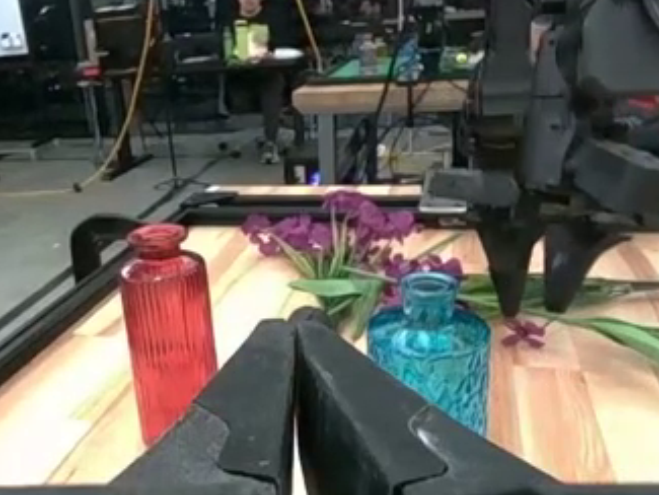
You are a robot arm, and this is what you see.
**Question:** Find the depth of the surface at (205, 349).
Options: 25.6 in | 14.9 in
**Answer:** 14.9 in

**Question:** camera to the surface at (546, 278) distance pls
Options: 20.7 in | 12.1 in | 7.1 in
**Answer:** 20.7 in

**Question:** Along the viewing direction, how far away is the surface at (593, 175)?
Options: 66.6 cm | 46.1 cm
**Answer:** 46.1 cm

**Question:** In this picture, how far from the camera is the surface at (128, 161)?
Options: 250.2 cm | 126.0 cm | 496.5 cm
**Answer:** 496.5 cm

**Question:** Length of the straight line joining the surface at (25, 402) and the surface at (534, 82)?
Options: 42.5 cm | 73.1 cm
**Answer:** 42.5 cm

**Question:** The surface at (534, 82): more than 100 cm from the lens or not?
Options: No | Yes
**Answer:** No

